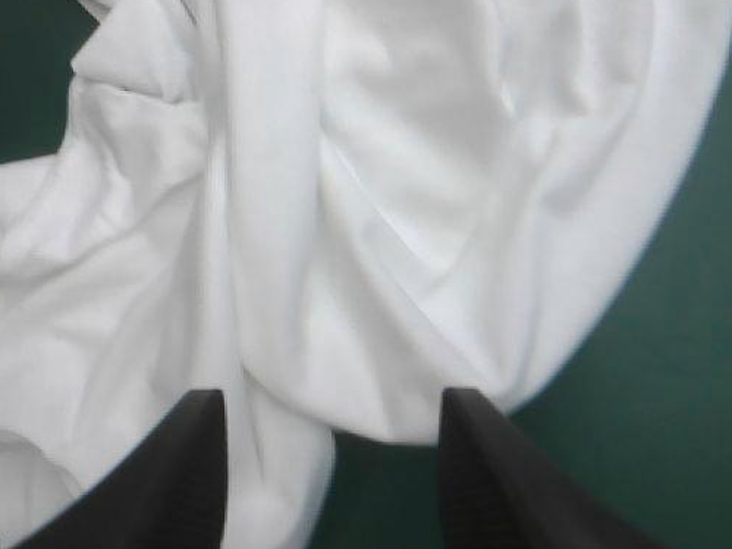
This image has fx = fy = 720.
**Relative to the camera, is pixel (621, 11) nearer than pixel (477, 530)?**
no

**How far into the scene is pixel (618, 379), counting from the camera? (Unit: inches)**
~10.6 inches

**How far is pixel (434, 210) from pixel (126, 156)? (Unit: inches)**
~5.0 inches

**is the camera less than 5 inches away from pixel (66, 424)**
no

**What's the distance to pixel (126, 156) from the camera position? (Unit: inches)**
~11.4 inches

**What's the camera depth reading for pixel (430, 46)? (Unit: inches)**
~10.2 inches

**In this picture, how far from the camera is pixel (434, 210)? (Unit: inches)**
~10.5 inches

